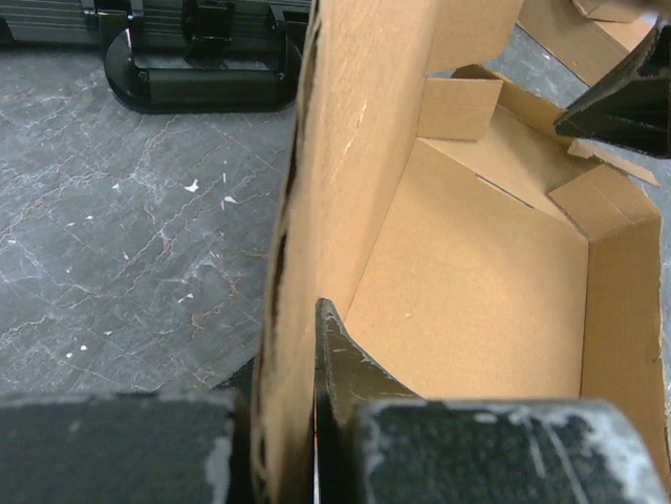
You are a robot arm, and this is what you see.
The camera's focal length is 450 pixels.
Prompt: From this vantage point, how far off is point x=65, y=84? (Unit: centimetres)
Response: About 29.2 centimeters.

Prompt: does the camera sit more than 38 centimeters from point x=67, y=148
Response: no

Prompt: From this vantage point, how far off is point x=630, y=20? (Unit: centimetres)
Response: It's about 51.6 centimeters away.

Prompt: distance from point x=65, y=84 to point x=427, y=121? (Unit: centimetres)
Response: approx 26.8 centimeters

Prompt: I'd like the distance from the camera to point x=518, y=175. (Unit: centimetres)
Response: About 39.8 centimeters.

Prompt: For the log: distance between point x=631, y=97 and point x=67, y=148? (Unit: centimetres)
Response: About 35.1 centimeters, straight-line.

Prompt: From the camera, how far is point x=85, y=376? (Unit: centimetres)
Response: Close to 22.2 centimeters.

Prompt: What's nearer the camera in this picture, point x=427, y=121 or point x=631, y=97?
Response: Point x=631, y=97 is the nearer one.

